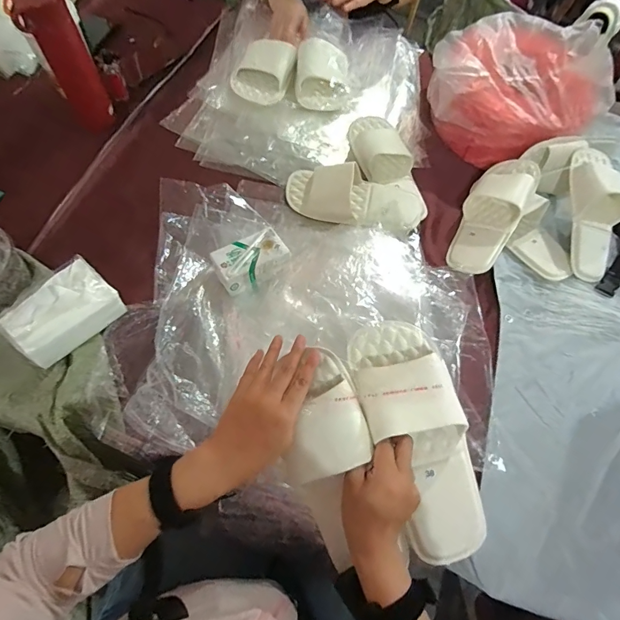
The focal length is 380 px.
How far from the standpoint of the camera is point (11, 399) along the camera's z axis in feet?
1.663

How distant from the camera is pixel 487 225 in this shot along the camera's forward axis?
2.148ft

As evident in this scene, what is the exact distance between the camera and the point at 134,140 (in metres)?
0.697

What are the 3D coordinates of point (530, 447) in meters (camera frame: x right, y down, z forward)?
(0.309, 0.193, 0.535)

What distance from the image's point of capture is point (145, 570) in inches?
18.07

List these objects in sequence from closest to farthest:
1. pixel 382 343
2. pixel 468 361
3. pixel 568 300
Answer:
pixel 382 343 → pixel 468 361 → pixel 568 300

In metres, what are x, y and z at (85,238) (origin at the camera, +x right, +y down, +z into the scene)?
(-0.359, -0.114, 0.618)

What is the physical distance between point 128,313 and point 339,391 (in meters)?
0.341

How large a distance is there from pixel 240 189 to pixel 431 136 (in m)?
0.398

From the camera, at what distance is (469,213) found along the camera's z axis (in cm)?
67.3

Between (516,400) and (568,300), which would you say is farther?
(568,300)

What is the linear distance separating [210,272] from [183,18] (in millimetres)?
701

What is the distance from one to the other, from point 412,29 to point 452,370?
193.3 centimetres

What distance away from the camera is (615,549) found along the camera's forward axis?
1.566 feet

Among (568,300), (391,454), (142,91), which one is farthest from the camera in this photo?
(142,91)

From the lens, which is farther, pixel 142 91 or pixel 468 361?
pixel 142 91

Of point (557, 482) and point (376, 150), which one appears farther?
point (376, 150)

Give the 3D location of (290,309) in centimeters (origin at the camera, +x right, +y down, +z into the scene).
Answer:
(-2.7, 0.0, 55.6)

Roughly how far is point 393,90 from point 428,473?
0.731m

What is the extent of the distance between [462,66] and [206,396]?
691mm

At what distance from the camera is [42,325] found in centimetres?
49.2

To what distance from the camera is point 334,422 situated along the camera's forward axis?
40.7cm

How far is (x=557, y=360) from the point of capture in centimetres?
59.0
